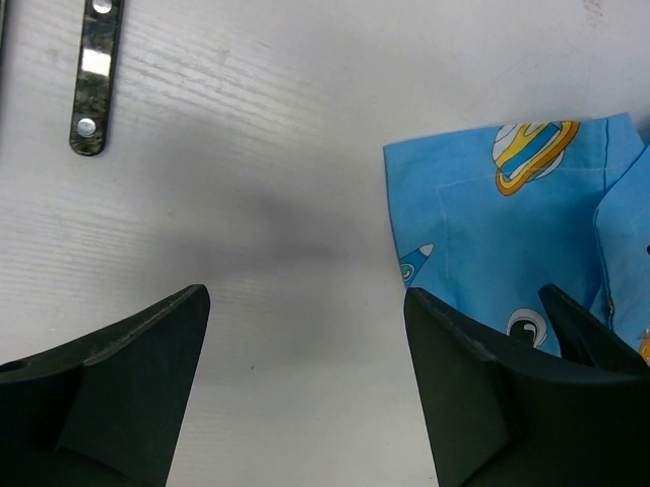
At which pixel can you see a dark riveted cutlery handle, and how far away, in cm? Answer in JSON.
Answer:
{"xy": [91, 76], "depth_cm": 15.3}

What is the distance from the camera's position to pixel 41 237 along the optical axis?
16.8 cm

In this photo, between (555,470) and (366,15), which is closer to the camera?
(555,470)

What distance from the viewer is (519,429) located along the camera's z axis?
0.213 feet

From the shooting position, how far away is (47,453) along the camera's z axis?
0.213 feet

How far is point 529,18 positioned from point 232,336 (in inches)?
8.95

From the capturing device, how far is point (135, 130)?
16.7cm

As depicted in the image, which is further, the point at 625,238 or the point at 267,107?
the point at 625,238

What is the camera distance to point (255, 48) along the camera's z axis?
0.17 metres

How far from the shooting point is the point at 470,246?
0.23 metres

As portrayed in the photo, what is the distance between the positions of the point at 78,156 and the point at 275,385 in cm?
14.8

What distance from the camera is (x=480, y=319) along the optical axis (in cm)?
24.4

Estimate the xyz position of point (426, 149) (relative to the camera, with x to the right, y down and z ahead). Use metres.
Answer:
(0.055, -0.052, 0.207)

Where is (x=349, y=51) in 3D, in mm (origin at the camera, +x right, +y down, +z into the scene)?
(13, -93, 184)

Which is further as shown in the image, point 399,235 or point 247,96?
point 399,235

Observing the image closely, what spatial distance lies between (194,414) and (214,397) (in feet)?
0.05

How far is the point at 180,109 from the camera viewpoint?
6.69 inches

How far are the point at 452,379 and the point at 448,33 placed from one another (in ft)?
0.57
